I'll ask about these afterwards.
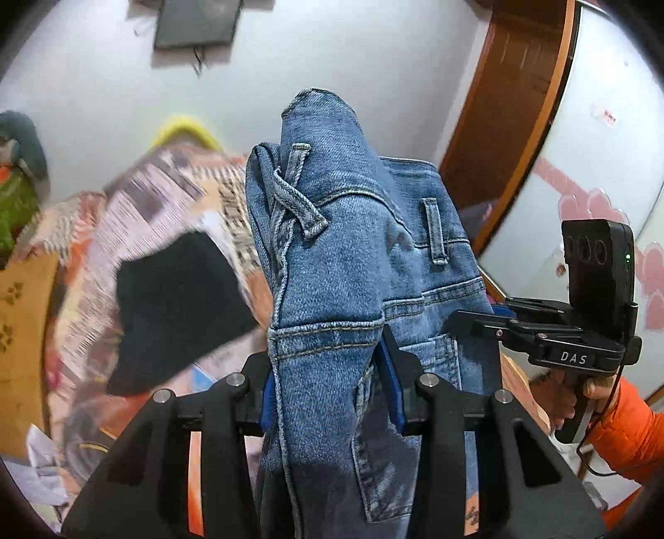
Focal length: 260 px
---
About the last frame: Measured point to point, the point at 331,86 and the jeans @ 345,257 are 1.50m apart.
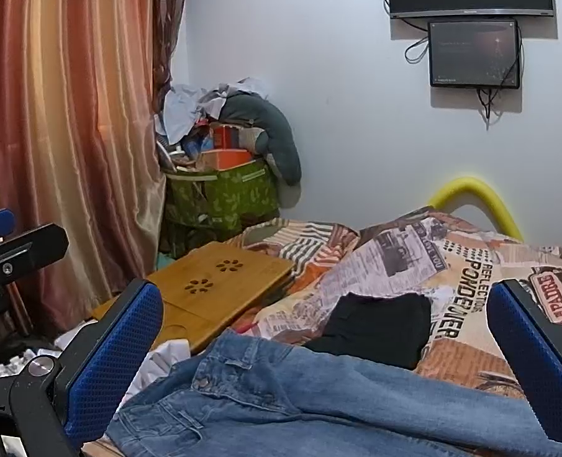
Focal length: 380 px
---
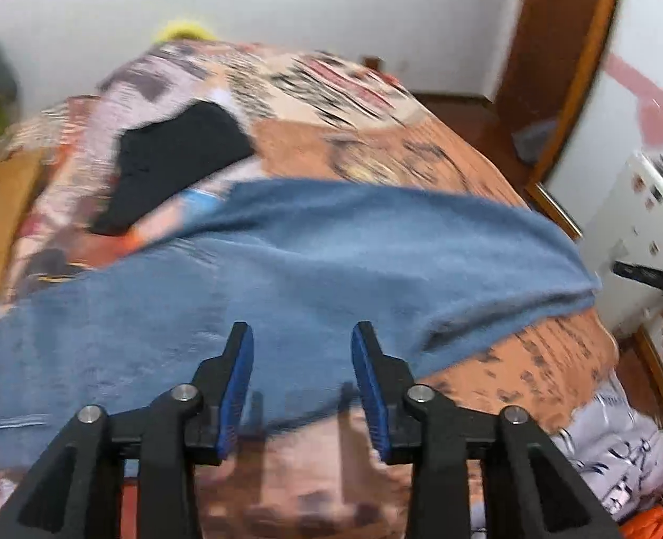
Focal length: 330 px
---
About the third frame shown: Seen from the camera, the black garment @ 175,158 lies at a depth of 0.45m.
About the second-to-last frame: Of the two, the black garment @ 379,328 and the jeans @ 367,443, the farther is the black garment.
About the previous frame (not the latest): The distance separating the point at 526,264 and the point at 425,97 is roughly 0.99m.
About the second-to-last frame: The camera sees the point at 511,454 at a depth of 0.31m.
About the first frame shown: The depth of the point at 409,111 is 1.56m.
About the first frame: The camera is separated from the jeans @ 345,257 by 0.10m.
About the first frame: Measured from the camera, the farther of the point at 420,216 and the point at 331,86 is the point at 331,86.
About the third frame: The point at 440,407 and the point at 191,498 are 0.06m apart.
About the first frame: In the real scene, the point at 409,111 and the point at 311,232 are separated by 1.92m, point to point.
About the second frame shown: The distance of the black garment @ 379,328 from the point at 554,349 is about 0.66m.
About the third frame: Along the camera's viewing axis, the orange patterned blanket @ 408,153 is 0.54m out.
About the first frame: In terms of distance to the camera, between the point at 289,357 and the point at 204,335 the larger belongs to the point at 204,335.
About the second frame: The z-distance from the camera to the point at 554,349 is 0.07m.
